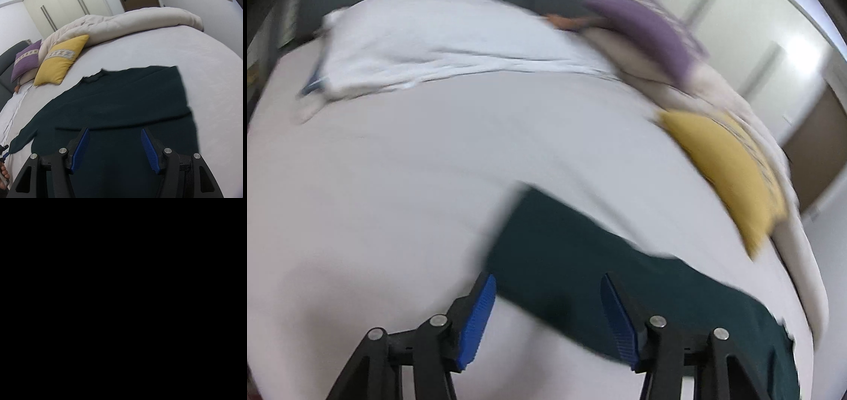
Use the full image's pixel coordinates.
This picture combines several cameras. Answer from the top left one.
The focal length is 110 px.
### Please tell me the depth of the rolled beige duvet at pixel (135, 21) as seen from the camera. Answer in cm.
Roughly 50.9 cm

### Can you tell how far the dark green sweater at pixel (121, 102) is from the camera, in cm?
Roughly 24.7 cm

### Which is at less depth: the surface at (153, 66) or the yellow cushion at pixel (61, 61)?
The surface at (153, 66)

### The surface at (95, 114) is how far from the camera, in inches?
Roughly 10.0 in

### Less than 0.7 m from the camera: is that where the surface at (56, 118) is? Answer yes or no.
Yes

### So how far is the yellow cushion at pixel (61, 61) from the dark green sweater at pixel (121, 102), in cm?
Roughly 51.0 cm

